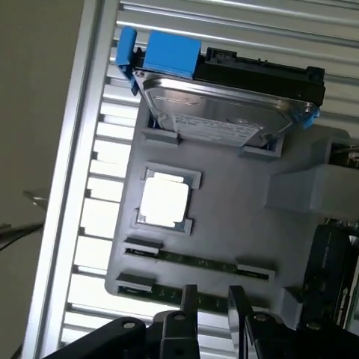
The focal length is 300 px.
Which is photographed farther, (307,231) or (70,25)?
(70,25)

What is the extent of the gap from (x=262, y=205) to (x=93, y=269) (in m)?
0.185

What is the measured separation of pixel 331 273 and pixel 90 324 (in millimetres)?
237

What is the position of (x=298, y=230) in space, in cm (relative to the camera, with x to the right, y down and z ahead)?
(12.0, 5.1, 29.0)

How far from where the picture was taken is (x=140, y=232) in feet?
0.973

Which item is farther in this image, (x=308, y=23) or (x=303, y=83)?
(x=308, y=23)

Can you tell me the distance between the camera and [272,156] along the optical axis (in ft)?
0.850

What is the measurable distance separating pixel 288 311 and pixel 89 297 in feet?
0.649

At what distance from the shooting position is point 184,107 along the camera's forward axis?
184 millimetres

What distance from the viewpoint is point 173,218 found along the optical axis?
0.929ft

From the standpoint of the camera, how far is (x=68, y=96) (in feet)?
1.024

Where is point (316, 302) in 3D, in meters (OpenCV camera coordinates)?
(0.115, 0.103, 0.240)

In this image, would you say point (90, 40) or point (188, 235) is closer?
point (188, 235)

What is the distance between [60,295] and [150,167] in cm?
16.4

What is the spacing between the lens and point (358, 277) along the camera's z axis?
215 mm

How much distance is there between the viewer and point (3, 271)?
119.2cm

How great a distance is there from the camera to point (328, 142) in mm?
257

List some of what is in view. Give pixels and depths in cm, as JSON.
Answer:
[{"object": "ram", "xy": [157, 290], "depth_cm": 28.4}]
